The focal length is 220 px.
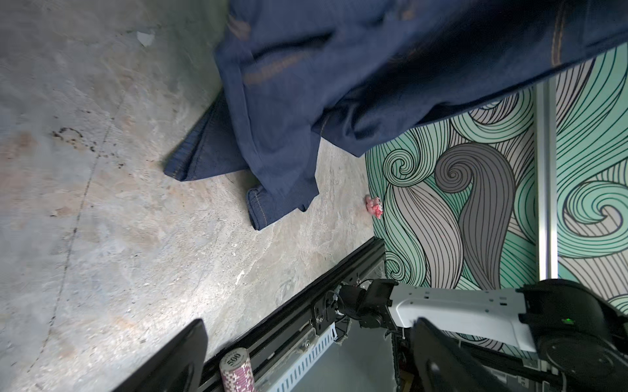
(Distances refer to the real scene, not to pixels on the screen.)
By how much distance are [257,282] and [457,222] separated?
588 mm

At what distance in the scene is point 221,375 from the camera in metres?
0.299

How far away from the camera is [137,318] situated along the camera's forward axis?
0.811ft

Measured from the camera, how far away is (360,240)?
0.655 meters

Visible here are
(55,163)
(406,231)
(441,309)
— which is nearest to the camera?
(55,163)

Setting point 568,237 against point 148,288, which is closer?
point 148,288

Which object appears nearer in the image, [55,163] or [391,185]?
[55,163]

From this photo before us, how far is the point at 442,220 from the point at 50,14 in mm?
819

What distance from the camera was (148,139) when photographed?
0.262 meters

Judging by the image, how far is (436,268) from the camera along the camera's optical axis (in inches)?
27.52

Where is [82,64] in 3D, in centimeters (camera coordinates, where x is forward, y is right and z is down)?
(22.3, -22.9, -13.1)

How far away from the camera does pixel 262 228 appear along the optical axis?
0.375m

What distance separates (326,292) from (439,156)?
1.577 feet

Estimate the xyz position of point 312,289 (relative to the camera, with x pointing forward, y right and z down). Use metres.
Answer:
(0.477, 0.007, 0.179)

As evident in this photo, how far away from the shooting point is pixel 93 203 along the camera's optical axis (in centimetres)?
22.4

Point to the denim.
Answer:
[339, 68]

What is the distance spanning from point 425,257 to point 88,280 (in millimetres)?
783

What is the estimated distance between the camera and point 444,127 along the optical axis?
2.015 ft
